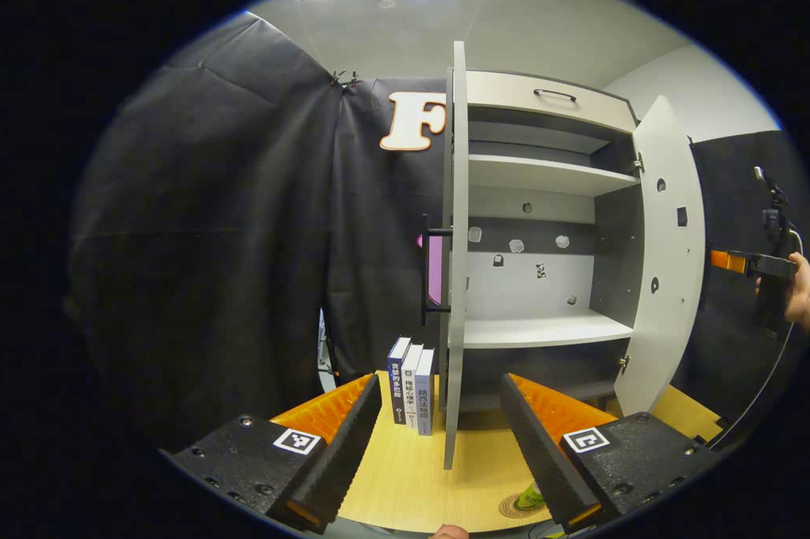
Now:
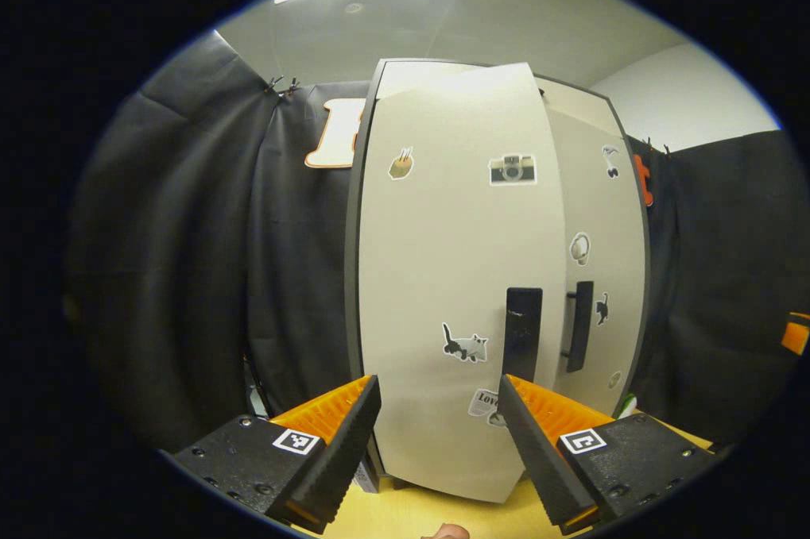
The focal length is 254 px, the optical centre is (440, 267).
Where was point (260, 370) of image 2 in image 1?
[334, 321]
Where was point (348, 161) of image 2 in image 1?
[420, 145]
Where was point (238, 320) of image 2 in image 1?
[319, 276]
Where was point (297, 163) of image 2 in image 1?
[371, 145]
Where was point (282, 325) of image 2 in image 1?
[358, 280]
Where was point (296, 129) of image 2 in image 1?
[366, 117]
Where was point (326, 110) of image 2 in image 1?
[392, 102]
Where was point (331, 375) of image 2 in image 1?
[394, 330]
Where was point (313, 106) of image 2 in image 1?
[379, 98]
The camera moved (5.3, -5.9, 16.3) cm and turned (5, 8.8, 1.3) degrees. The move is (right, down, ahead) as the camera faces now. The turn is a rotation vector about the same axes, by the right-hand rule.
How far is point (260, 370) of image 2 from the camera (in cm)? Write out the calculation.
Match in image 1: (334, 321)
Lens distortion: too large to triangulate
Estimated depth ≈ 57.4 cm
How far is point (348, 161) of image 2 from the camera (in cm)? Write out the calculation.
Match in image 1: (420, 145)
Lens distortion: too large to triangulate
Estimated depth ≈ 62.1 cm
